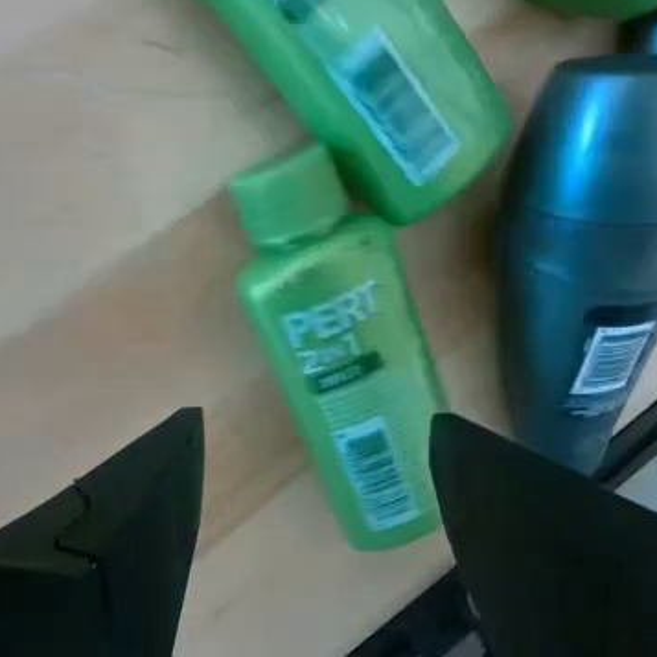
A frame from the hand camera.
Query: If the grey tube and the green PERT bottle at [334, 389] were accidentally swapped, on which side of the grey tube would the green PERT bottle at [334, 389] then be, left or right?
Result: right
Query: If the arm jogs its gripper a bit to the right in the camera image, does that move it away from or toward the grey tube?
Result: toward
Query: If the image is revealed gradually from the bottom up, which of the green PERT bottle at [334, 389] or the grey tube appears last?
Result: the grey tube
